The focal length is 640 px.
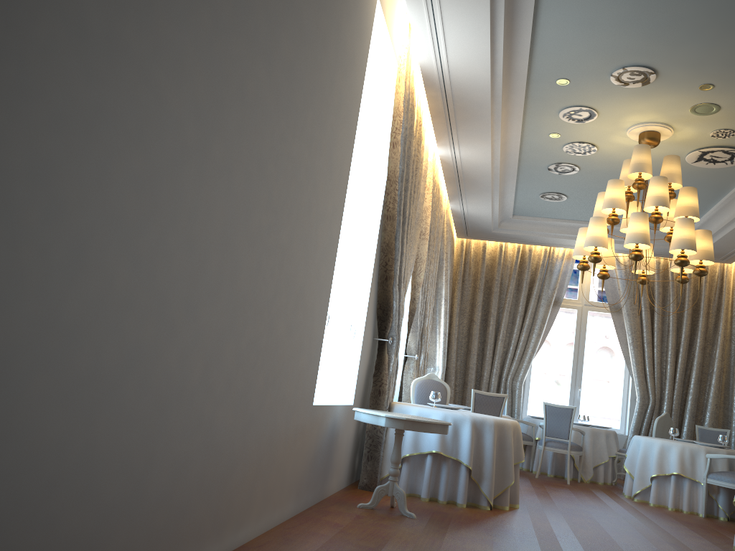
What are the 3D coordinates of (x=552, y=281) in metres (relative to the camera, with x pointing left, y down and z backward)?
(-3.49, 0.12, -12.01)

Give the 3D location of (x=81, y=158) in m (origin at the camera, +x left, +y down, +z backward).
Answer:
(0.85, -0.35, -1.88)

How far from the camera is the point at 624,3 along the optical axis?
5208mm

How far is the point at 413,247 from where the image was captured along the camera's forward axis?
7.62 m

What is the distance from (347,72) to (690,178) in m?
6.05

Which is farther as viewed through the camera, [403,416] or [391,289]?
[391,289]

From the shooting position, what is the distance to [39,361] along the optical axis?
181 cm

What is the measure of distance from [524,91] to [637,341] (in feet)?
21.2

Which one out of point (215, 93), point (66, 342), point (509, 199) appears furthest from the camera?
point (509, 199)

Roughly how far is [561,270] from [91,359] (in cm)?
1103

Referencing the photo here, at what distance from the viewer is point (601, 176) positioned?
8989 mm

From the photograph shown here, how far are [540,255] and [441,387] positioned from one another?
533cm

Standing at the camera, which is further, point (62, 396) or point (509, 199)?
point (509, 199)

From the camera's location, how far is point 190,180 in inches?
99.4

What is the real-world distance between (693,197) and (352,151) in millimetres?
4145

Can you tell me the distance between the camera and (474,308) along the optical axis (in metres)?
12.2

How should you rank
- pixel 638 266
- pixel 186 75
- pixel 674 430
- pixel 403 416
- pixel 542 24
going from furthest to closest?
1. pixel 674 430
2. pixel 638 266
3. pixel 542 24
4. pixel 403 416
5. pixel 186 75

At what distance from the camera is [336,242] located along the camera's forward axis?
4.75m

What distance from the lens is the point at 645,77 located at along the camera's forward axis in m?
6.25

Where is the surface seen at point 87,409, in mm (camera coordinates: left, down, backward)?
(898, 430, -2044)

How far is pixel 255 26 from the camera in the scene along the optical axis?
2.96 m

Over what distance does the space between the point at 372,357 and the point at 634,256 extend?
2.88 m

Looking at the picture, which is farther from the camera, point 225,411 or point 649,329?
point 649,329
